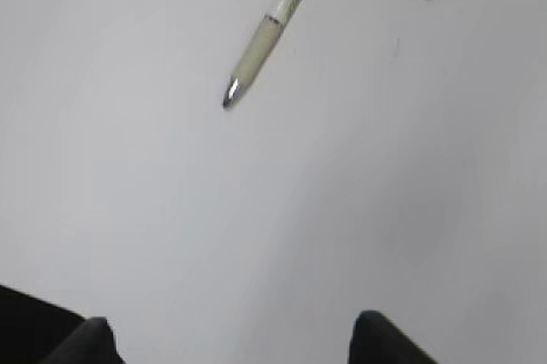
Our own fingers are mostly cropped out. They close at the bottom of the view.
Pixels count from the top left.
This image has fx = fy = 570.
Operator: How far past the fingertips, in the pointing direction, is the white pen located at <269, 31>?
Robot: 0.222 m ahead.
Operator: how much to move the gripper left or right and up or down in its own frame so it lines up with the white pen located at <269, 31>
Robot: You'd move 0.022 m to the right and 0.048 m up.
